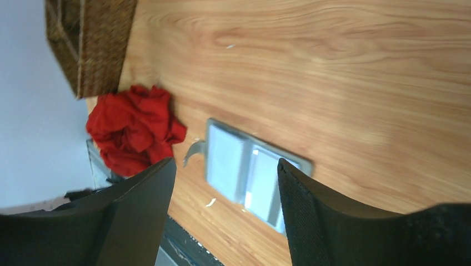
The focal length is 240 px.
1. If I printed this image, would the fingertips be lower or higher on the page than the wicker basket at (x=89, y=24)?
Lower
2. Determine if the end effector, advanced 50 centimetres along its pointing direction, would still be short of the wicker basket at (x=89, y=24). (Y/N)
N
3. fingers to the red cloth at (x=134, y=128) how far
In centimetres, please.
32.3 centimetres
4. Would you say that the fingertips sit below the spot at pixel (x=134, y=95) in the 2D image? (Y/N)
Y
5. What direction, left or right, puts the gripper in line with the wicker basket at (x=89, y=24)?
Left
